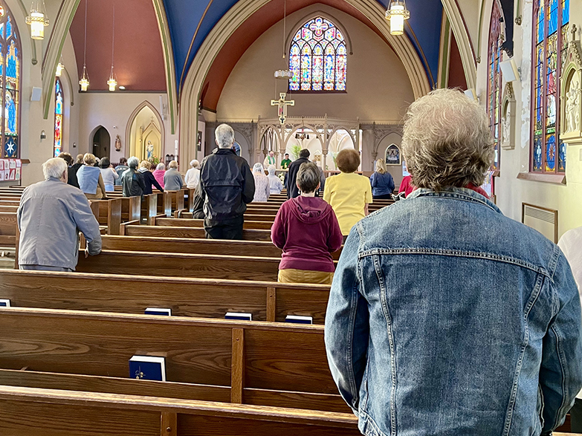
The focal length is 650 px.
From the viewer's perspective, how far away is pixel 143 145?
24.3m

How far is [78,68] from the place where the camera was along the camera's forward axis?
2055cm

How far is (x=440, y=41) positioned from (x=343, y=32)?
4.73 metres

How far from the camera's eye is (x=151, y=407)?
1.84 metres

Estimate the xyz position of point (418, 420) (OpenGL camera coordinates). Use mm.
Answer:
(261, -415, -1327)

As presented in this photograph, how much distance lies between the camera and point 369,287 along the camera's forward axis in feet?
4.48

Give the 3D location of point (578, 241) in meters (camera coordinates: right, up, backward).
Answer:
(1.02, -0.08, -2.28)

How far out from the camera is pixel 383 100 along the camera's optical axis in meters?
21.7

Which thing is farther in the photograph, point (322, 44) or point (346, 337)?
point (322, 44)

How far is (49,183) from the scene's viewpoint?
14.5ft

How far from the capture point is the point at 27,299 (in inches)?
149

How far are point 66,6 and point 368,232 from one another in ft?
45.0

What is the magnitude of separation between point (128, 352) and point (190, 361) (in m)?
0.29

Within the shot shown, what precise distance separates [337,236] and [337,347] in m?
2.57

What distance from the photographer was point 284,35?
71.4ft

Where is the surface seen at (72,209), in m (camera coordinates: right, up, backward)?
(-1.49, 0.06, -4.40)

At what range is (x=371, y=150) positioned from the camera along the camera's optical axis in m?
21.5

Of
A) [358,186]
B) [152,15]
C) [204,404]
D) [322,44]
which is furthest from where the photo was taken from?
[322,44]

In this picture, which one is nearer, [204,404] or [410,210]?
[410,210]

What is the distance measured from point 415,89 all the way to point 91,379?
18.2m

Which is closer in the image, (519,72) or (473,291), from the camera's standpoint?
(473,291)

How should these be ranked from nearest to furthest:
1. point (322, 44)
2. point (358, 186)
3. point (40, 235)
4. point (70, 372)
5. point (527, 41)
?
point (70, 372) → point (40, 235) → point (358, 186) → point (527, 41) → point (322, 44)

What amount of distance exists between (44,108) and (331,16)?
11103 mm
